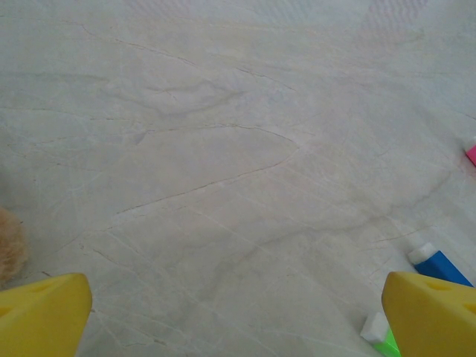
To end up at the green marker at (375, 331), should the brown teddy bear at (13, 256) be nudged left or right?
right

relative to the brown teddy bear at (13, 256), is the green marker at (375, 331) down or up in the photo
down

